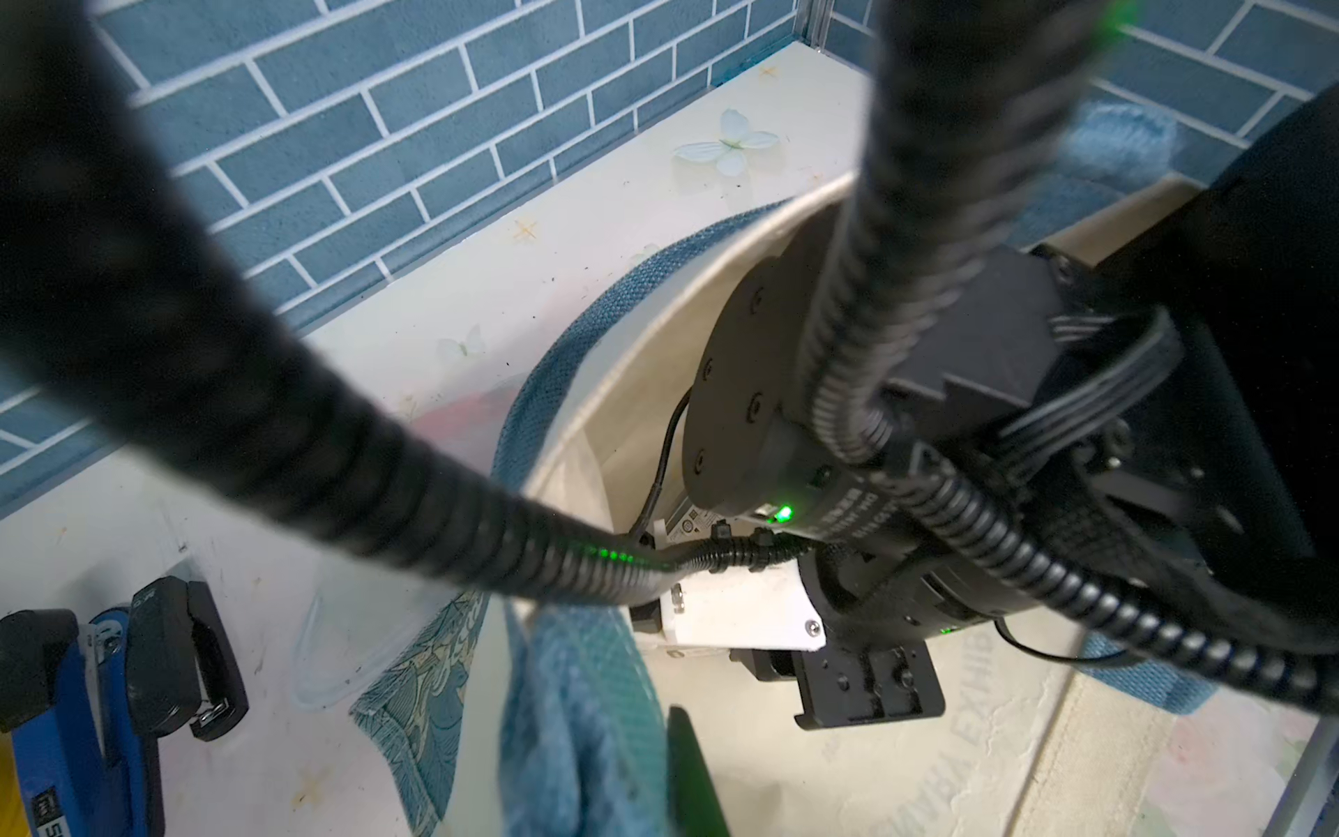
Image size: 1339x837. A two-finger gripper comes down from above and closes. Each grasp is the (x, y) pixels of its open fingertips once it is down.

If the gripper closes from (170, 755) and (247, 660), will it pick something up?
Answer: Yes

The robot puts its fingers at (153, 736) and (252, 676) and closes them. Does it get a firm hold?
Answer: Yes

